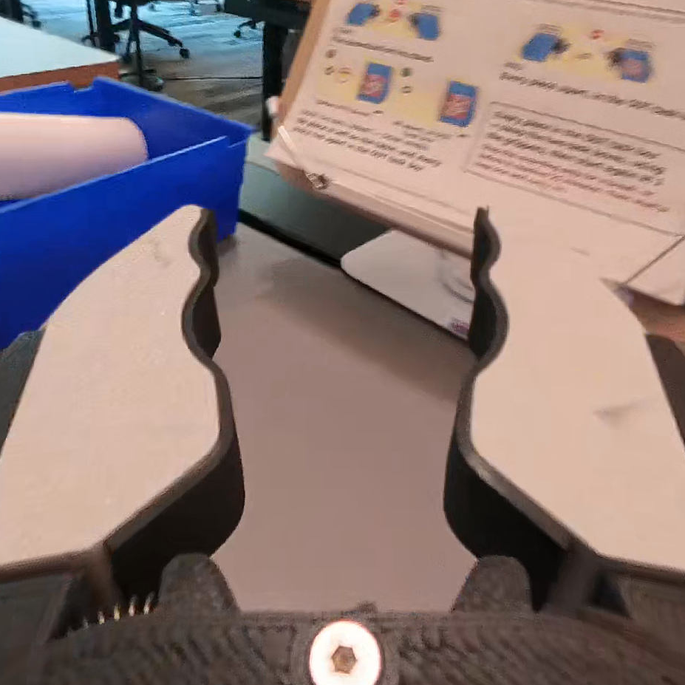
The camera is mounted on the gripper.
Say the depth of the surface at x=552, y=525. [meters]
0.069

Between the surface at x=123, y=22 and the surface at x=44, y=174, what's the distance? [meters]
3.920

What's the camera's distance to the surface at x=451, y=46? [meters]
0.362

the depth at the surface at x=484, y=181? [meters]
0.353

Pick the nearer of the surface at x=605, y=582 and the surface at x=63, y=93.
surface at x=605, y=582

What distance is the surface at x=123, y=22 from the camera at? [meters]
3.635

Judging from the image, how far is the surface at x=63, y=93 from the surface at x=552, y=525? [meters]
0.613

